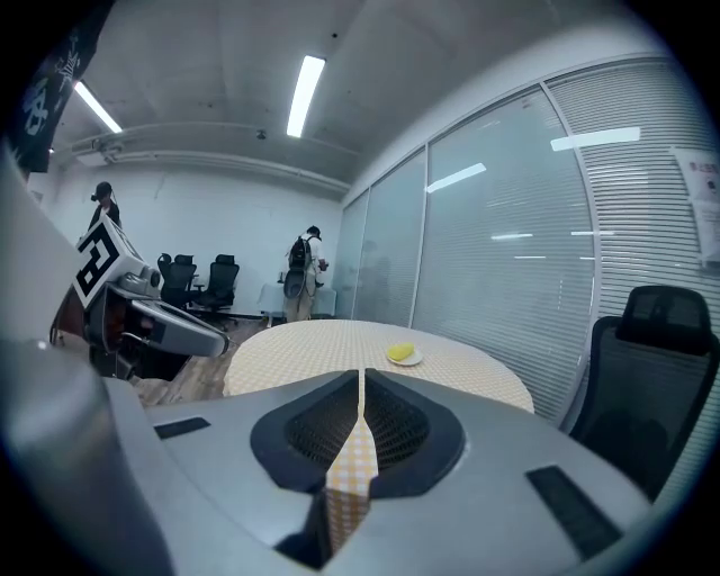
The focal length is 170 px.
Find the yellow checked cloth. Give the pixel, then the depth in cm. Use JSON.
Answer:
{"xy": [303, 336], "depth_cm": 65.5}

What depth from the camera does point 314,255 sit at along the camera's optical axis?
2410 mm

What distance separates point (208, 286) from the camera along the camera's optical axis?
2.200 metres

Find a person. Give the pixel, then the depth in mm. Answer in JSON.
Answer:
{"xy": [300, 270], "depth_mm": 2263}

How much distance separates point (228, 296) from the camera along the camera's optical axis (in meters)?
2.294

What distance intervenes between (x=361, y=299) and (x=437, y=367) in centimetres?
159.2

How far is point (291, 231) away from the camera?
2.978m

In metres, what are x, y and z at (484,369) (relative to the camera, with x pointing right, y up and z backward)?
(0.447, -0.301, -0.498)

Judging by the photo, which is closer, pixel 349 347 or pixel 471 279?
pixel 349 347

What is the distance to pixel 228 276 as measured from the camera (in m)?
2.330

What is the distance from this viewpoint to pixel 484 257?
0.840m

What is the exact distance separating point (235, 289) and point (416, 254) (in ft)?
9.843

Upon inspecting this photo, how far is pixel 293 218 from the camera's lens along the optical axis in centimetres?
296.5

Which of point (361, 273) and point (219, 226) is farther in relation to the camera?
point (219, 226)

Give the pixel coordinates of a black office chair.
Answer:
(654,383)

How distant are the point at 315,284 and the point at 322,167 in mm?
2257

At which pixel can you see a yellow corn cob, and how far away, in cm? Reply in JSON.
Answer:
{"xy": [404, 356], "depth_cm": 55.0}

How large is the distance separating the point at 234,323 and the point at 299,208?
2370 millimetres

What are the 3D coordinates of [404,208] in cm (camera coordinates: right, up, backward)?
(42.4, 75.7, -153.7)

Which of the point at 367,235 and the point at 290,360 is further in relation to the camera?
the point at 367,235

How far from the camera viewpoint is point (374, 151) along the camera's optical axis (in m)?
2.213
